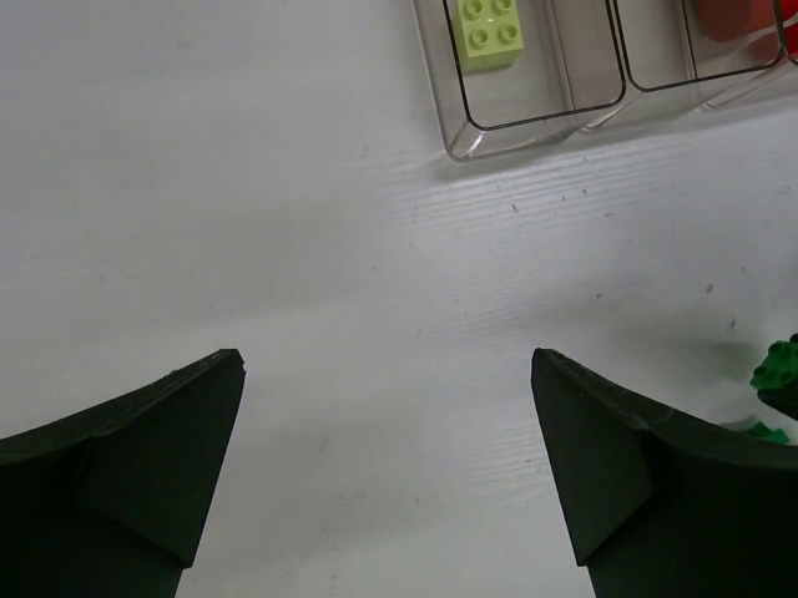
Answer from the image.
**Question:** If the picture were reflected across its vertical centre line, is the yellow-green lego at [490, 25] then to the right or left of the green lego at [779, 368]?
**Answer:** right

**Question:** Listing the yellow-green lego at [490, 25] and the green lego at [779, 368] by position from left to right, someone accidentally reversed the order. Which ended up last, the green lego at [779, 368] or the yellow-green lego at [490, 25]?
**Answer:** the yellow-green lego

